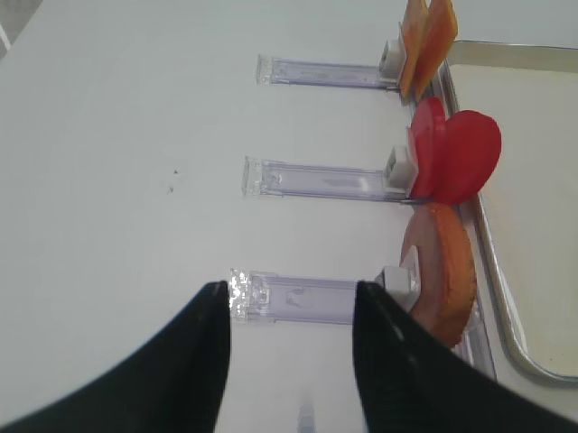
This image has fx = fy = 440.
Wrist camera up/down from the gripper's centerline toward the tray near (x=533, y=304) ... Down
side offset from the fingertips to the tray near (x=533, y=304) ... Right: 19 cm
range to the tray near (x=533, y=304) ... 34 cm
